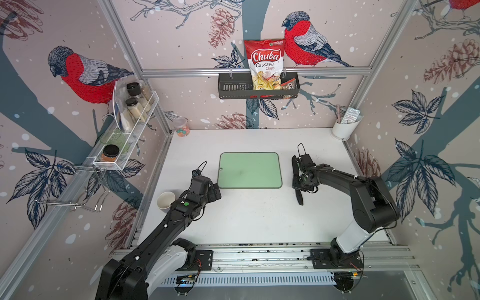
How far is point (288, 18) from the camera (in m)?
0.802
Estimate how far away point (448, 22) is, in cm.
60.5
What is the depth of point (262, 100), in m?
1.129
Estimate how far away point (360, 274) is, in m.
0.690
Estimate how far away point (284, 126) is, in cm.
125.7
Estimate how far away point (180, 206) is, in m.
0.585
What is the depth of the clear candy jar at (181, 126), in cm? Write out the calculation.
Physical span ≈ 13.5 cm
Edge pixels: (179, 116), (183, 136)
Span in pixels = √((183 − 179)² + (136 − 116)²) = 20 px
Focal length ≈ 180 px
Distance from the camera = focal length × physical span ÷ span in pixels = 180 × 13.5 ÷ 20 = 121.5 cm
